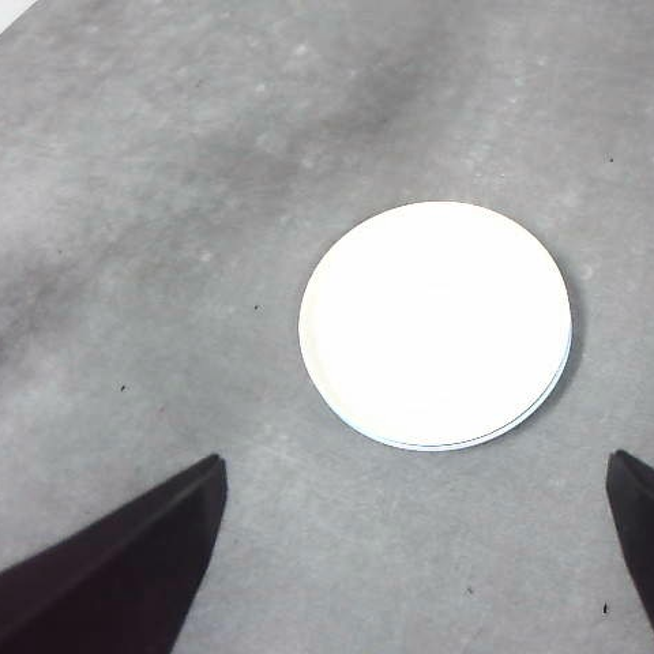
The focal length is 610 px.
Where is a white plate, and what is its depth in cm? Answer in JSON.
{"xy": [438, 326], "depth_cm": 48.4}
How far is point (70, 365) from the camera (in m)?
0.512
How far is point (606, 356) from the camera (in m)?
0.457
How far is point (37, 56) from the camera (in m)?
0.755
